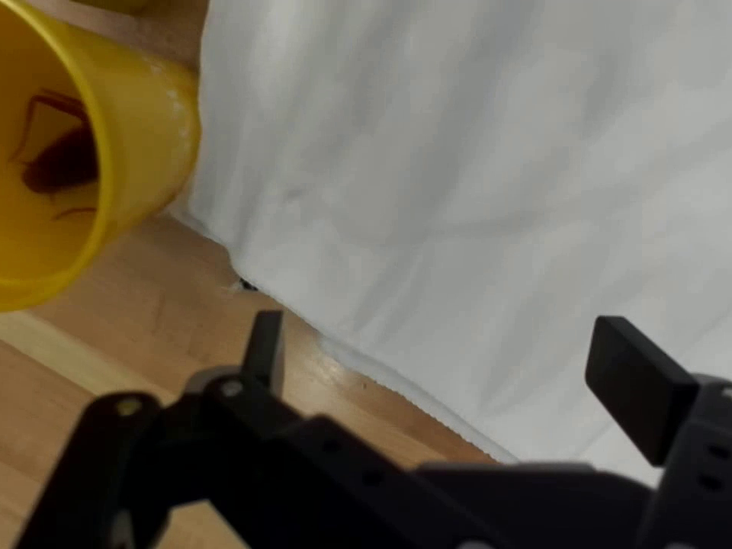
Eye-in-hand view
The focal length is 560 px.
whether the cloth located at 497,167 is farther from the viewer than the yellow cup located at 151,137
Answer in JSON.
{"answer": true}

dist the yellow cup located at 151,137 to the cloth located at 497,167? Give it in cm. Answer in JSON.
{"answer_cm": 15}

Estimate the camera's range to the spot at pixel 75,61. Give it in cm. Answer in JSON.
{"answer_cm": 13}

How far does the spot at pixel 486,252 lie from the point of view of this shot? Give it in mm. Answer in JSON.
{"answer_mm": 260}

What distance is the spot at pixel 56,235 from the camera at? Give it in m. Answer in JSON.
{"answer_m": 0.20}

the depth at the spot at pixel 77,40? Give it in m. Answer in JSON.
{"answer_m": 0.14}

